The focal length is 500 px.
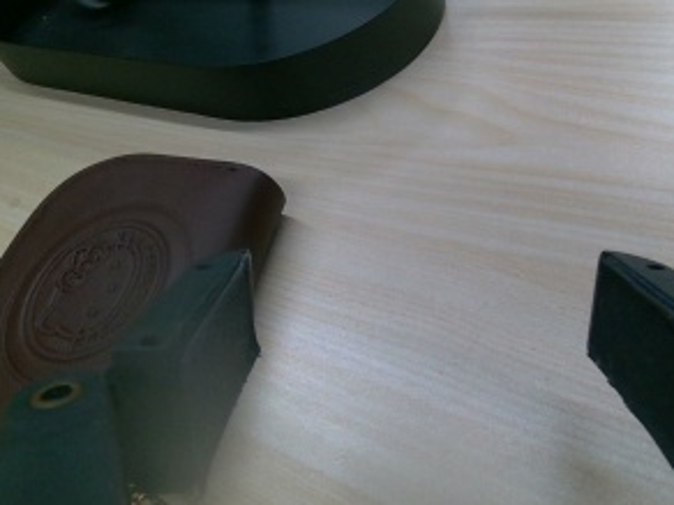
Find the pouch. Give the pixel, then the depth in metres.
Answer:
(86, 284), 0.158 metres

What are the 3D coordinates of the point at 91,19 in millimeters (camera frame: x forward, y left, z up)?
(332, 157, 150)

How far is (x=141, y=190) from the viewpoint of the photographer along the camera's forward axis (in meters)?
0.18

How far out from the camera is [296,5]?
273mm

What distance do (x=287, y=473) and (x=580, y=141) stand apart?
0.480 ft

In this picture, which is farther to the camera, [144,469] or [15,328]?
[15,328]

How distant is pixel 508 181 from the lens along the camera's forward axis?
0.564 feet

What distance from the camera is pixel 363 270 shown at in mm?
167

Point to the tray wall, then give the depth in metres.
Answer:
(238, 81), 0.209 metres

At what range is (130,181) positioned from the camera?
0.18 m

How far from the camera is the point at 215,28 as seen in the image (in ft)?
0.92

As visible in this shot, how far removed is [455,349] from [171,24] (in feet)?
0.85

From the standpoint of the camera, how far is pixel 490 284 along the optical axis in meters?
0.15

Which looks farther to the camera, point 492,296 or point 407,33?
point 407,33

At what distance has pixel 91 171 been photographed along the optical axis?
0.19 metres

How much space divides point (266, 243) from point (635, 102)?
14.4cm

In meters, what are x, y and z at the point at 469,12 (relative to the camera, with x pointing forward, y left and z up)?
(0.233, -0.064, 0.115)

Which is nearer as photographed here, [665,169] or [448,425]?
[448,425]

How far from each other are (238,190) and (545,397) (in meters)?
0.11
